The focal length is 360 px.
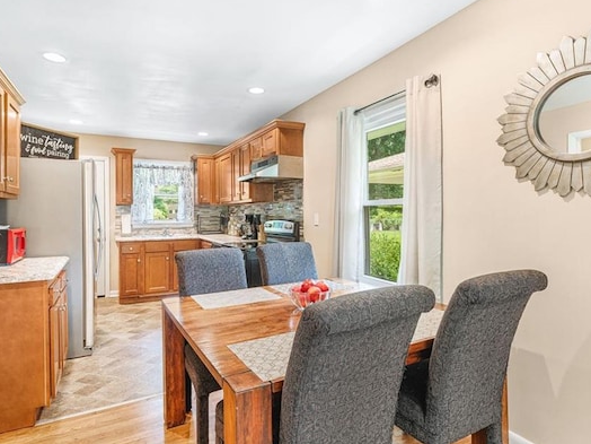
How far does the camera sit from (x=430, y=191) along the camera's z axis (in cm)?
239

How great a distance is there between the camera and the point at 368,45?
2647 millimetres

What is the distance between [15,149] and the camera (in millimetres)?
2502

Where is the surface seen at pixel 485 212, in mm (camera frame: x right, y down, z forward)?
(1094, -51, 2105)

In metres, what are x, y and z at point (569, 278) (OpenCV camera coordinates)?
(1.31, 0.27, 1.76)

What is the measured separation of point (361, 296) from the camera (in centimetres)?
102

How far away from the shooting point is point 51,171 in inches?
114

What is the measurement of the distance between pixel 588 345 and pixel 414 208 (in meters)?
1.15

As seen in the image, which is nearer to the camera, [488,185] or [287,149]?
[488,185]

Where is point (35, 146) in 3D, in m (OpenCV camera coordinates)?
(-2.45, -0.71, 3.28)

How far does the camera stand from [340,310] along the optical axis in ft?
3.07

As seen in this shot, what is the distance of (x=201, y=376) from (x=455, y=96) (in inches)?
85.7

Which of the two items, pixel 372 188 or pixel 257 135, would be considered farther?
pixel 257 135

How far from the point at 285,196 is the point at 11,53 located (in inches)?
113

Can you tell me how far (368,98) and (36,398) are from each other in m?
3.12

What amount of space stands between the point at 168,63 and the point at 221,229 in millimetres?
3620

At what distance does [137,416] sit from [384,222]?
7.52ft

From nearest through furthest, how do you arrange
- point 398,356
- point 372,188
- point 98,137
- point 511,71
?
point 398,356, point 511,71, point 372,188, point 98,137

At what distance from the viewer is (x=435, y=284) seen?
2361 mm

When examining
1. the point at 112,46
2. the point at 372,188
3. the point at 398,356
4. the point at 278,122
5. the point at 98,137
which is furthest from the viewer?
the point at 98,137

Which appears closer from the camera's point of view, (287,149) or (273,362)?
(273,362)

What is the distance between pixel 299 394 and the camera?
38.8 inches

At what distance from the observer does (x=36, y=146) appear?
3291 millimetres
